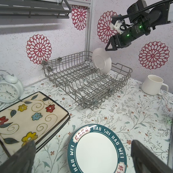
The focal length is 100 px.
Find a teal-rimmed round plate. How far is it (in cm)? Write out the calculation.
Pixel: (97, 153)
Edges: (67, 151), (125, 151)
Span in pixels = 125 - 67 = 58 px
True span ~ 18.6 cm
Depth = focal length * true span / span in pixels = 100 * 18.6 / 58 = 32.1 cm
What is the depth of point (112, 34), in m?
0.786
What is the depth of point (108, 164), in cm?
30.6
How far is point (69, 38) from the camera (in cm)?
78.0
